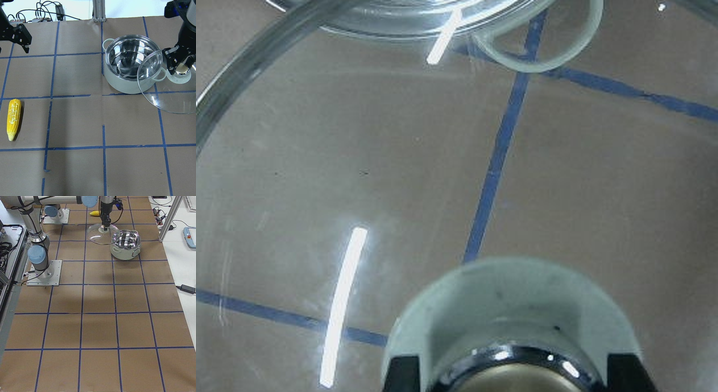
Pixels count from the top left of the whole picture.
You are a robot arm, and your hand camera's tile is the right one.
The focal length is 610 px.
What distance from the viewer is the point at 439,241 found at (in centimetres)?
45.4

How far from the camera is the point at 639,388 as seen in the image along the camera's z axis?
133 millimetres

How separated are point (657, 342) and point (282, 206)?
30.8cm

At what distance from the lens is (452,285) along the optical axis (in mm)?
164

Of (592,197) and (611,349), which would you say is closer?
(611,349)

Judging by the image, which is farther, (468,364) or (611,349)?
(611,349)

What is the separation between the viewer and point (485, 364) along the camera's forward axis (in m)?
0.140

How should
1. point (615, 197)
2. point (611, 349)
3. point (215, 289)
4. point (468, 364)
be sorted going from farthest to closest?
point (615, 197) → point (215, 289) → point (611, 349) → point (468, 364)

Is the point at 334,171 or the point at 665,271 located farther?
the point at 665,271

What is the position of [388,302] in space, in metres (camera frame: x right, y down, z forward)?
(-0.049, 0.077, 0.444)

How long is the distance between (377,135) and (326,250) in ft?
0.289

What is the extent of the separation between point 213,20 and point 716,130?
373mm

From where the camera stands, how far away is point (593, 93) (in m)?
0.441

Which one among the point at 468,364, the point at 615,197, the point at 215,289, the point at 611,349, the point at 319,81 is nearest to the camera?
the point at 468,364

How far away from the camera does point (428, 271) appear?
453 mm

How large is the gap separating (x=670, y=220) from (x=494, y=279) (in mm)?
339

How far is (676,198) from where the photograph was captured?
46.0 centimetres

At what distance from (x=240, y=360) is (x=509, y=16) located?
0.292 meters

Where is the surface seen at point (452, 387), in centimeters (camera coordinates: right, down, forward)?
(-0.1, 4.3, 14.0)

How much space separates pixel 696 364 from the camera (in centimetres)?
49.4

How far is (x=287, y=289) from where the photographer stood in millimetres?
429

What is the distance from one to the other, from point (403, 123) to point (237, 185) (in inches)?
4.53

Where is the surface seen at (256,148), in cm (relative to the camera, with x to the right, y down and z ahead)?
(-12.7, -3.0, 38.7)
